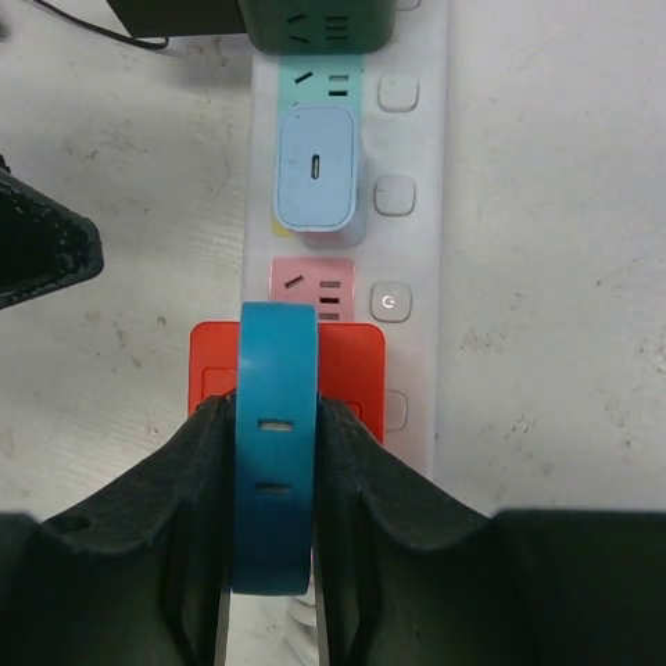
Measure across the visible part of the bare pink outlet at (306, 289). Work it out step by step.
Actual size ≈ 3.3 cm
Opposite edges: (269, 289), (353, 289)
Apparent size = 353 - 269 = 84 px
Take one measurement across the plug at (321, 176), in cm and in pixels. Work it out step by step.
Actual size ≈ 2.7 cm
Opposite edges: (275, 179), (358, 175)
Apparent size = sqrt((358 - 275)^2 + (179 - 175)^2) = 83 px
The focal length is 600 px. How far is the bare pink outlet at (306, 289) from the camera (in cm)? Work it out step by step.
Depth = focal length * actual size / apparent size = 600 * 3.3 / 84 = 23.6 cm
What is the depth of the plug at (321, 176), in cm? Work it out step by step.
Depth = focal length * actual size / apparent size = 600 * 2.7 / 83 = 19.5 cm
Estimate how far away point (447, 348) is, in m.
0.261
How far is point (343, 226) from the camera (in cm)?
19.4
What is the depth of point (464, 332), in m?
0.260
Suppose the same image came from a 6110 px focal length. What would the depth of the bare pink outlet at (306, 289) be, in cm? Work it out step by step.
Depth = focal length * actual size / apparent size = 6110 * 3.3 / 84 = 240.0 cm
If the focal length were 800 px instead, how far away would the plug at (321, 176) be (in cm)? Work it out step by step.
Depth = focal length * actual size / apparent size = 800 * 2.7 / 83 = 26.0 cm
